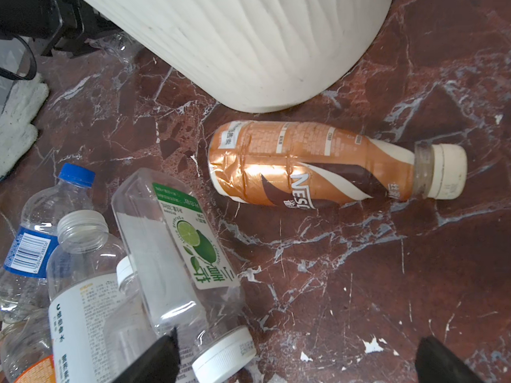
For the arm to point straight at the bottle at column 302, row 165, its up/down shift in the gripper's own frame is 2.9cm up.
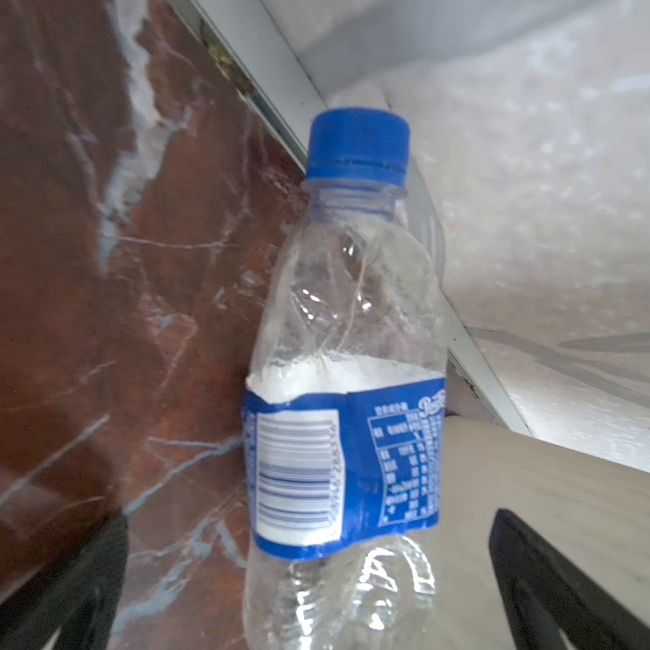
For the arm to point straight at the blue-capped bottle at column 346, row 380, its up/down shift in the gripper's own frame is 3.5cm up.
